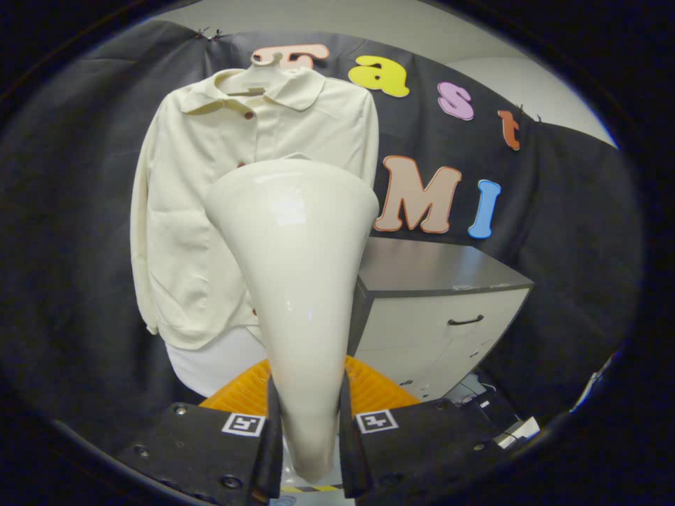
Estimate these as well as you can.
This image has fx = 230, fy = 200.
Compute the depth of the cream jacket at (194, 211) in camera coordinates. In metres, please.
0.282 m
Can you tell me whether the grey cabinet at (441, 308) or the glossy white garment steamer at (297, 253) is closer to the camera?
the glossy white garment steamer
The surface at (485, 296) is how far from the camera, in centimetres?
41.5 cm
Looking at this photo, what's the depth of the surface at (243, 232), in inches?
4.0 in
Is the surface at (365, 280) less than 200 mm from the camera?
no
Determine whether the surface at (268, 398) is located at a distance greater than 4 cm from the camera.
yes
